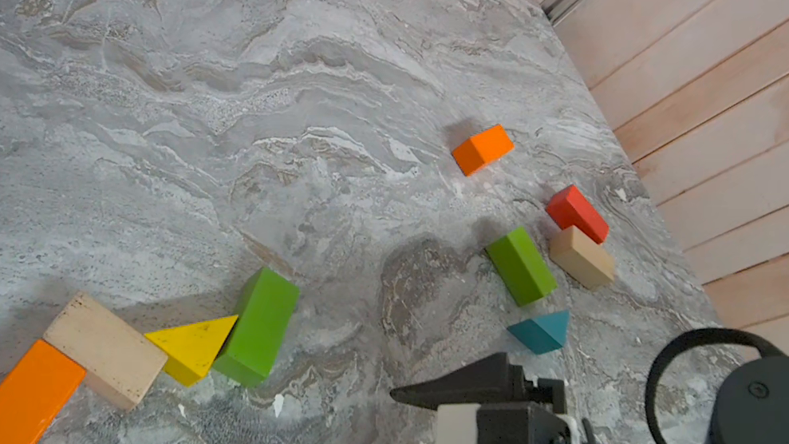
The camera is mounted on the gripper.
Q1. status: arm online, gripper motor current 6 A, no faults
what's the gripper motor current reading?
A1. The gripper motor current is 6 A.

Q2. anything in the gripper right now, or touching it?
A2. Nothing that I can see

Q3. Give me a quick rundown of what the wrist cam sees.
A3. Colored toy blocks are spread over a grey, marbled surface, with one cluster at the lower left and another group toward the right. Part of a black gripper shows at the bottom right, and pale wooden planks run along the upper right.

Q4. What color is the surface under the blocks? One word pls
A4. Grey

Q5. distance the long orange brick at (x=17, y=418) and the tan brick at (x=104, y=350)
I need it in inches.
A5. 1.8 inches

